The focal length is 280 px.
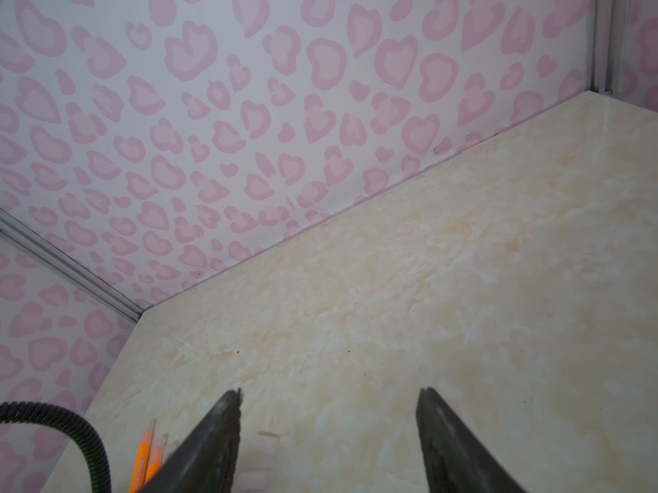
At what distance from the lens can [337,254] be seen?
0.517 m

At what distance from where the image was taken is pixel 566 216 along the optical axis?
1.125 feet

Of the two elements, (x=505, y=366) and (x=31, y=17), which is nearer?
(x=505, y=366)

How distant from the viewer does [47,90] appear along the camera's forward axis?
0.492 metres

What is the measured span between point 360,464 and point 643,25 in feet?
2.175

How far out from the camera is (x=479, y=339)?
0.979ft

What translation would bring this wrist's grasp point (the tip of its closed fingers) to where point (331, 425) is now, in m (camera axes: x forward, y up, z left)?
(0.221, -0.140, -0.003)

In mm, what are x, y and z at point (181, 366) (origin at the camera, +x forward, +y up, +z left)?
(528, -216, 285)

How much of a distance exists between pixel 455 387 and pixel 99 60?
70.4 cm

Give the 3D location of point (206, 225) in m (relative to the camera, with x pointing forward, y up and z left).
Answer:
(0.665, 0.048, 0.297)

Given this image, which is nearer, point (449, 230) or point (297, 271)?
point (449, 230)

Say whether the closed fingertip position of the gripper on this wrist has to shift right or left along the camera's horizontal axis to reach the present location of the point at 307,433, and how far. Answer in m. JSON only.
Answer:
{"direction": "left", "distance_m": 0.025}

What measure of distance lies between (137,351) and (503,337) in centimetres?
74.7

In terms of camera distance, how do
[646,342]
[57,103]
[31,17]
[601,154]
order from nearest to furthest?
[646,342]
[601,154]
[31,17]
[57,103]

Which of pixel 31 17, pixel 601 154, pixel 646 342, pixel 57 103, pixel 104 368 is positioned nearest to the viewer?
pixel 646 342

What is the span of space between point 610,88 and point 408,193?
1.199 feet

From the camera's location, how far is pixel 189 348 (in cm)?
55.6

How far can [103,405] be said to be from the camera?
573mm

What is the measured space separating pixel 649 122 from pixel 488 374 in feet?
1.304

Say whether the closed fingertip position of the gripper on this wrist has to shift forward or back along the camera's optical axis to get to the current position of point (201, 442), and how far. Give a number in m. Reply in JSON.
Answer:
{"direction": "back", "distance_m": 0.025}

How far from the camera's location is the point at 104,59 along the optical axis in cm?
47.0

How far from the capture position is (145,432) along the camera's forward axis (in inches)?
17.58

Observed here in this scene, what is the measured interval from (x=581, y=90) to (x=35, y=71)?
969 millimetres

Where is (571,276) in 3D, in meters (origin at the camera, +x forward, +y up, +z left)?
(0.295, -0.029, -0.257)

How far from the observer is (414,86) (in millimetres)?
501

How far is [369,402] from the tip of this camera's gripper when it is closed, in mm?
248

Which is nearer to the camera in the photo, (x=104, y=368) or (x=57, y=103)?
(x=57, y=103)
